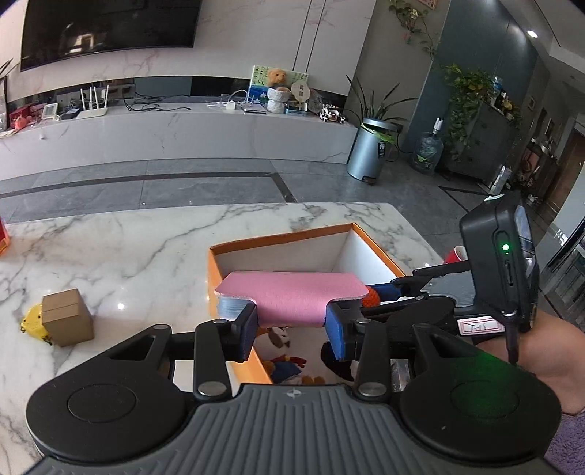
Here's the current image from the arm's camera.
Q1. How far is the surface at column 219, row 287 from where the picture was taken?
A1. 6 in

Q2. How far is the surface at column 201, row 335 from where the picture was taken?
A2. 3 in

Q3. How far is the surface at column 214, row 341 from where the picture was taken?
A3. 3 in

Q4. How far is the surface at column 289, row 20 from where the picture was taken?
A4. 52 in

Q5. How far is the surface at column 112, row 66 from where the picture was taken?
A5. 44 in

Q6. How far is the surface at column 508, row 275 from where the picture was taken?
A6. 4 in

